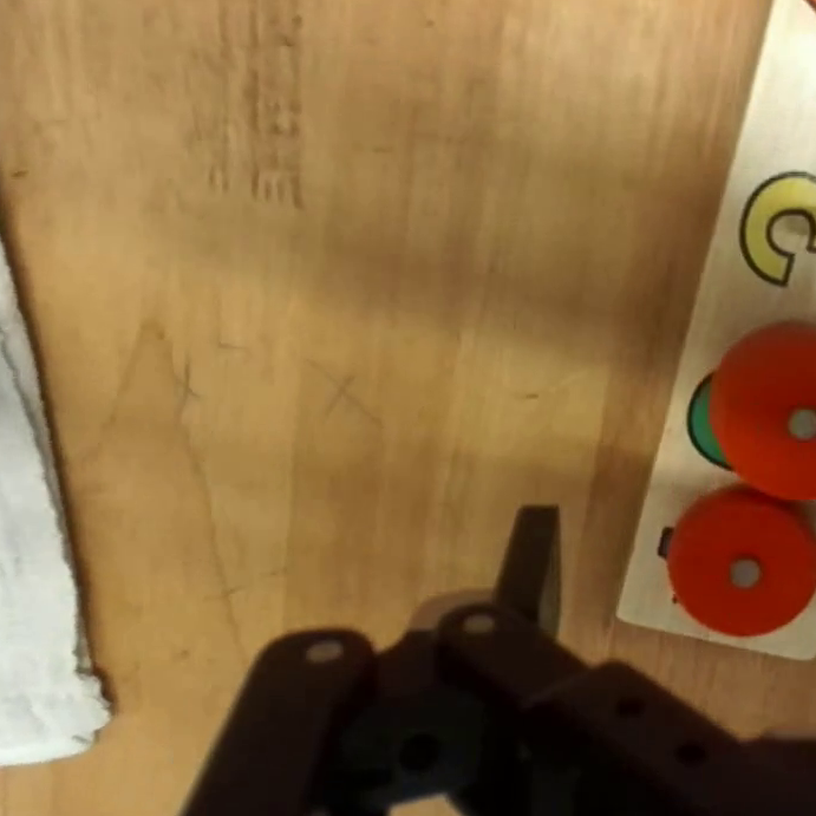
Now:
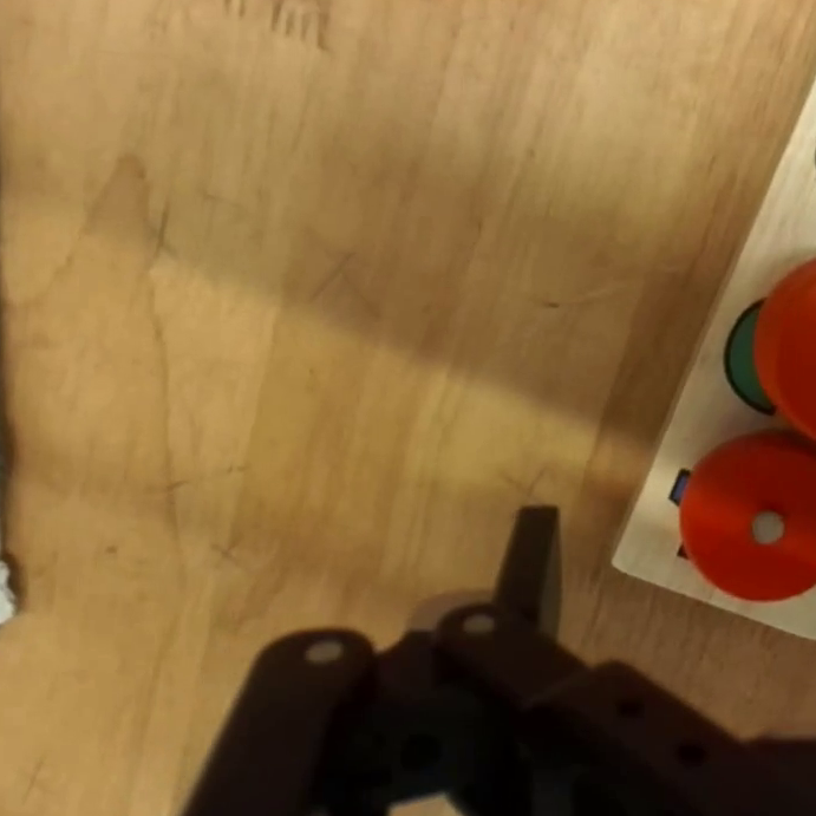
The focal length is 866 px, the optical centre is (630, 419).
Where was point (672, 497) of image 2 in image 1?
[660, 553]
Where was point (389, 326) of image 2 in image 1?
[391, 434]
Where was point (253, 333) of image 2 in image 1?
[276, 456]
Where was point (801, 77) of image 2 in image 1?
[718, 174]
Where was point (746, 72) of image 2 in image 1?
[671, 171]
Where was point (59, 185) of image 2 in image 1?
[95, 355]
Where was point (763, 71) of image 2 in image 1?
[686, 168]
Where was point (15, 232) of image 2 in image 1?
[64, 398]
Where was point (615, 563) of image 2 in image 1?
[620, 615]
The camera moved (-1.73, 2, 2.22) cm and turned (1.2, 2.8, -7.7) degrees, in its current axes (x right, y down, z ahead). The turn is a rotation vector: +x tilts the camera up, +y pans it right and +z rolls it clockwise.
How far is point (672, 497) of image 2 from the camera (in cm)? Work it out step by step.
Same point in image 1: (660, 553)
Lens distortion: small
Without the rotation = (660, 553) rotated by (-1.2, -2.8, 7.7) degrees = (598, 572)
Parallax in y = 572 - 497 = 75 px
Pixels from centre = 572 - 419 = 153 px
Depth = (focal length · move down - pixels from centre · move ahead) / parallax = (866 · 2 - 153 · 2.22) / 75 = (1732 - 339.66) / 75 = 1392.34 / 75 = 18.6 cm
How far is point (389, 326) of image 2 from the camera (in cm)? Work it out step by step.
Same point in image 1: (391, 434)
Lens distortion: small
Without the rotation = (391, 434) rotated by (-1.2, -2.8, 7.7) degrees = (344, 417)
Parallax in y = 417 - 326 = 91 px
Pixels from centre = 417 - 419 = -2 px
Depth = (focal length · move down - pixels from centre · move ahead) / parallax = (866 · 2 - (-2) · 2.22) / 91 = (1732 - (-4.44)) / 91 = 1736.44 / 91 = 19.1 cm
